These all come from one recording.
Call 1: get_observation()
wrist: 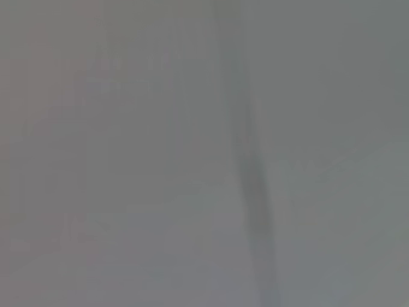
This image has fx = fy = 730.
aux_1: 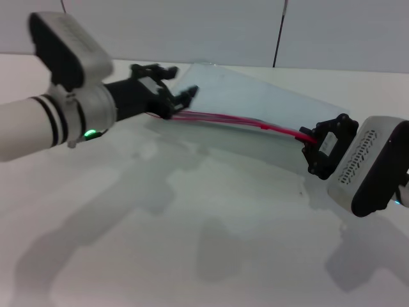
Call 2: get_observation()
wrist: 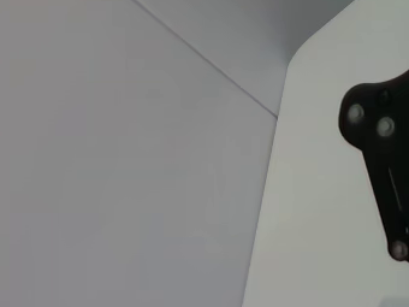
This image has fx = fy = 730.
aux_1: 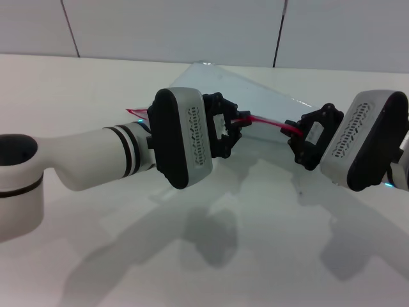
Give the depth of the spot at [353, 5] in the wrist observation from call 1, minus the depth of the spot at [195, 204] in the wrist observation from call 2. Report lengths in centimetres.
-6.8 centimetres
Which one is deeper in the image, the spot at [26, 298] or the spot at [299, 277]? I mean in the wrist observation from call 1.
the spot at [299, 277]
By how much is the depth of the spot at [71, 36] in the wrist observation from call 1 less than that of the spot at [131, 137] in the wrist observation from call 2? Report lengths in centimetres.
15.6 centimetres
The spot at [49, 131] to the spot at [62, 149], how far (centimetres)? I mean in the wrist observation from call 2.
1.2 centimetres
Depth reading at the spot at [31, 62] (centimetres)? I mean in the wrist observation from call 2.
44.6 centimetres
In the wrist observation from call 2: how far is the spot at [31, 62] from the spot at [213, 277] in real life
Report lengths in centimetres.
17.3 centimetres
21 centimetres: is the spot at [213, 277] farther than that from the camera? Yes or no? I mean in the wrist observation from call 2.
yes
